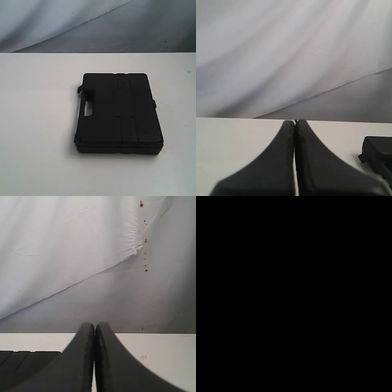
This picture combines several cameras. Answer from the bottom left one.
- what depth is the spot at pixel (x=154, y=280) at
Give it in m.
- Around 0.931 m
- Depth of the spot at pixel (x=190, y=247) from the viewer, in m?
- Around 0.880 m
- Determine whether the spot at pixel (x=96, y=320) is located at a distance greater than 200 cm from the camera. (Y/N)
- N
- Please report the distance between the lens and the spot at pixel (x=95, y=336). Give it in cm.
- Around 10.2 cm
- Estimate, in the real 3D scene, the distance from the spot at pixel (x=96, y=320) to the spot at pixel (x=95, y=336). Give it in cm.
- Around 91.5 cm
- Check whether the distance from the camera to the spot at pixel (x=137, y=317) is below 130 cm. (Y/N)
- Y
